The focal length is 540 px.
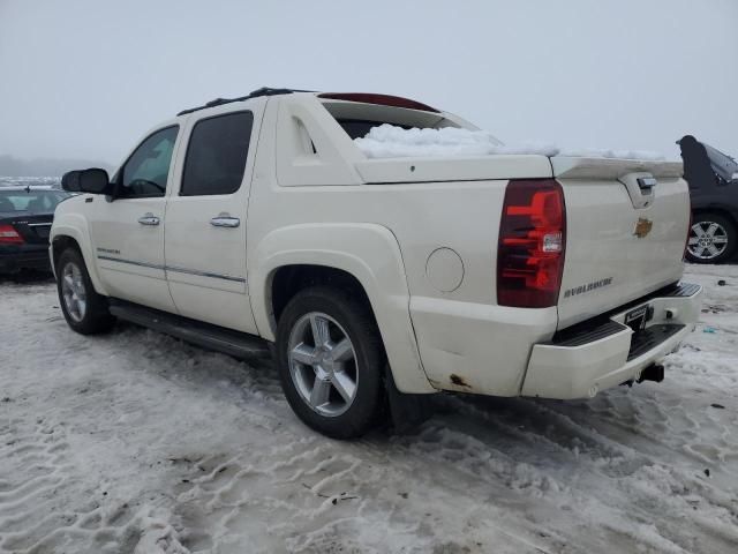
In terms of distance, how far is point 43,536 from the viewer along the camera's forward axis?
2.21 metres

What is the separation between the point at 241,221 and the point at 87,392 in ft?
5.81

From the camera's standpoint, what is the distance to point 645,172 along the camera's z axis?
8.62ft

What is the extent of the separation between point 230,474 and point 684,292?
2.67m

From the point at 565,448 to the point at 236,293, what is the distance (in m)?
2.03

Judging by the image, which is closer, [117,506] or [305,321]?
[117,506]

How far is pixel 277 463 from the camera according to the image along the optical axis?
2725 mm

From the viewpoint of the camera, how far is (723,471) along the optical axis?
256 cm

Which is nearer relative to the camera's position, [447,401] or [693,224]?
[447,401]

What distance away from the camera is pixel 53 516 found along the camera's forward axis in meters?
2.34

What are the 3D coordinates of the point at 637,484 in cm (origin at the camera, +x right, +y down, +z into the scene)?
(123, 95, 246)

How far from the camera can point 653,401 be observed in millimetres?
3365

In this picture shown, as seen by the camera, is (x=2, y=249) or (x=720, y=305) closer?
(x=720, y=305)

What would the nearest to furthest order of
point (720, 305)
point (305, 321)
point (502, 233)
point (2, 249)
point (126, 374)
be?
point (502, 233), point (305, 321), point (126, 374), point (720, 305), point (2, 249)

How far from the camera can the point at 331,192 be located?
2674mm

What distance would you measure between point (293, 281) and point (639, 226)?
183cm

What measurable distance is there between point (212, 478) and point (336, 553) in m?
0.83

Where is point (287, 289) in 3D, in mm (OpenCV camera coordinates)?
(-474, 71, 3133)

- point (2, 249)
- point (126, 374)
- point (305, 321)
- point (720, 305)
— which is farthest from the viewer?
point (2, 249)

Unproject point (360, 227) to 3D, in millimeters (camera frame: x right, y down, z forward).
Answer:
(-41, -230, 2520)

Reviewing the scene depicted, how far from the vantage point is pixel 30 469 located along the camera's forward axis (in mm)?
2727

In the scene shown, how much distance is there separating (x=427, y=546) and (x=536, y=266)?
1.17 metres

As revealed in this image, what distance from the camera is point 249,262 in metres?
3.07
